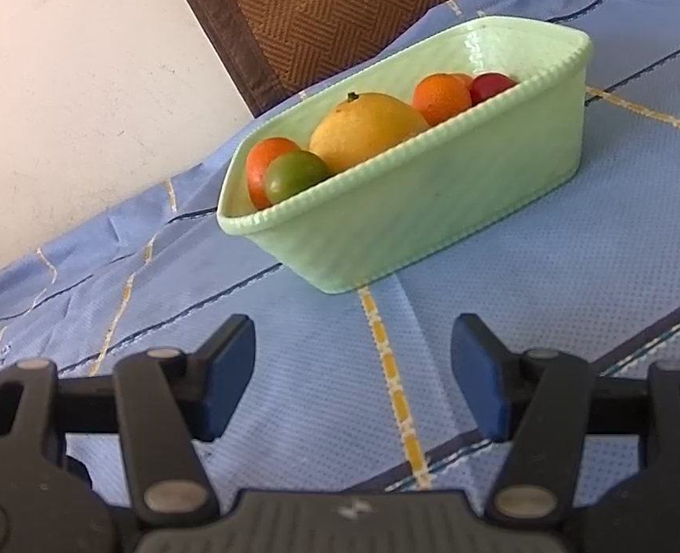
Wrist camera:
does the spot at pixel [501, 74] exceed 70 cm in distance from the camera Nope
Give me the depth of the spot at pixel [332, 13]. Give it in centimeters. Looks like 46.2 cm.
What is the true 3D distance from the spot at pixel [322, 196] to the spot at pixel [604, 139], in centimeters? About 13.5 cm apart.
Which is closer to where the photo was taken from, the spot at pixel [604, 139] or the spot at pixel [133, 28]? It looks like the spot at pixel [604, 139] is nearer.
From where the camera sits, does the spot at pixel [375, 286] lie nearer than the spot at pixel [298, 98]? Yep
